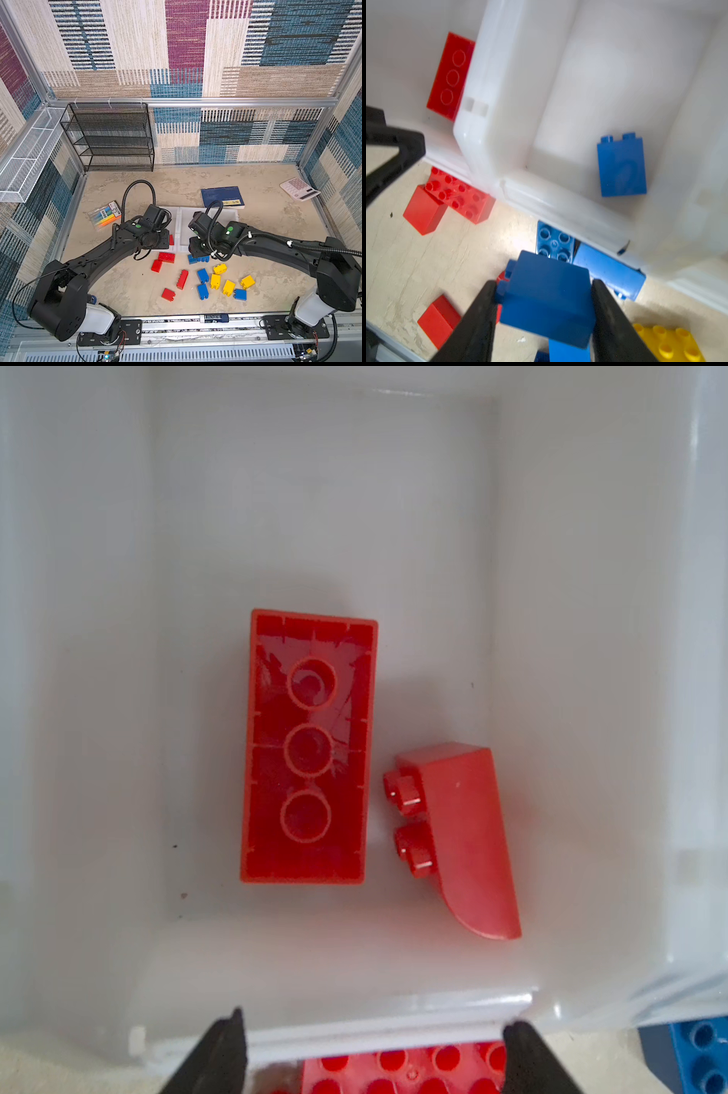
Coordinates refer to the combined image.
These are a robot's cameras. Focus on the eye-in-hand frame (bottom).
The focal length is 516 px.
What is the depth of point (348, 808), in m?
0.14
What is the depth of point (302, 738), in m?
0.14
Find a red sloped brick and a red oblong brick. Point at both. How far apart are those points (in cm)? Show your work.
Red sloped brick: at (465, 840), depth ≈ 13.1 cm
Red oblong brick: at (306, 748), depth ≈ 13.5 cm
Offset across the image ≈ 4.6 cm
Depth offset = 13.5 - 13.1 = 0.4 cm
Distance = √(offset across the image² + depth offset²) = √(4.6² + 0.4²) = 4.6 cm
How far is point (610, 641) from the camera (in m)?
0.10
